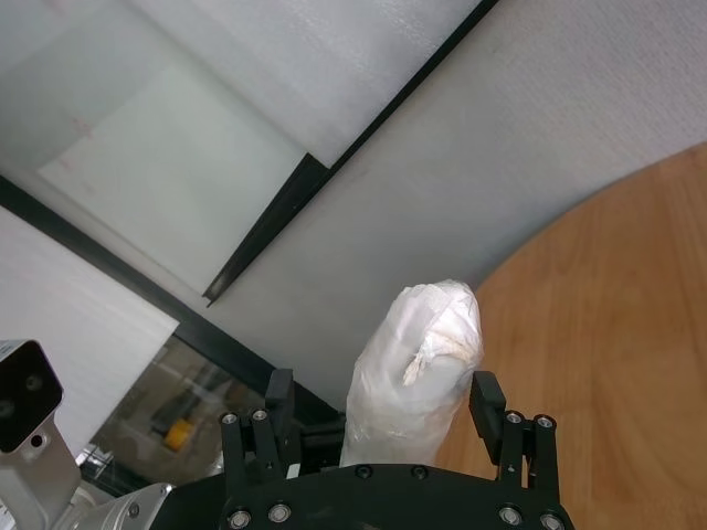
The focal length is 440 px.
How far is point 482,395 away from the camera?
0.506ft

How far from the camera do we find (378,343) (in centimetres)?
16.5

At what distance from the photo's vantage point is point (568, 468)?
31.6 centimetres

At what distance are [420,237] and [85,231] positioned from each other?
1.911 metres

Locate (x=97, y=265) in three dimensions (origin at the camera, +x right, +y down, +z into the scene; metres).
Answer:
(-1.236, -0.010, 2.091)

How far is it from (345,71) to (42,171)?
163.2 centimetres

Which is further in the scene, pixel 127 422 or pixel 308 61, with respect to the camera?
pixel 127 422

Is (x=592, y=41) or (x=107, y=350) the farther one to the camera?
(x=107, y=350)

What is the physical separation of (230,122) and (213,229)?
1.650 ft

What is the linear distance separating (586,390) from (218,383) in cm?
397.3

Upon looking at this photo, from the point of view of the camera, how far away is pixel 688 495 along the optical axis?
24.6 cm

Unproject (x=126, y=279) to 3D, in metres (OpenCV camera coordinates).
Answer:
(-1.116, 0.061, 2.131)

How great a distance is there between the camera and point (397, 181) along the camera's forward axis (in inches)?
27.04

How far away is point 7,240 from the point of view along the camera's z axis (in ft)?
6.414

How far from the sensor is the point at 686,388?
0.933 ft

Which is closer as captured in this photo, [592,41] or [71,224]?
[592,41]

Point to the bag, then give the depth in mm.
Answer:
(415,374), 157 mm

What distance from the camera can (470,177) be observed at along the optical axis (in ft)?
1.985
